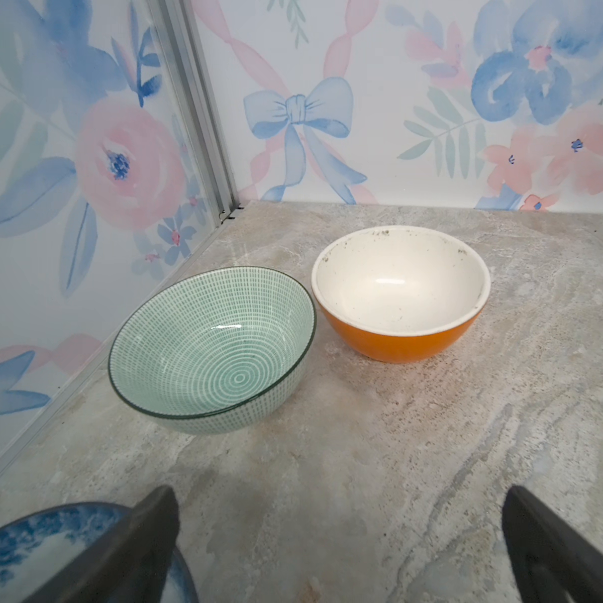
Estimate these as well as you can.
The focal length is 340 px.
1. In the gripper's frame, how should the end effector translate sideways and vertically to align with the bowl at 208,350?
left 89 mm and down 38 mm
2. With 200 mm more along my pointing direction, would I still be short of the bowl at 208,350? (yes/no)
no
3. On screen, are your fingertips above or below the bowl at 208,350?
below
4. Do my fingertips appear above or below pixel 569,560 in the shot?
above
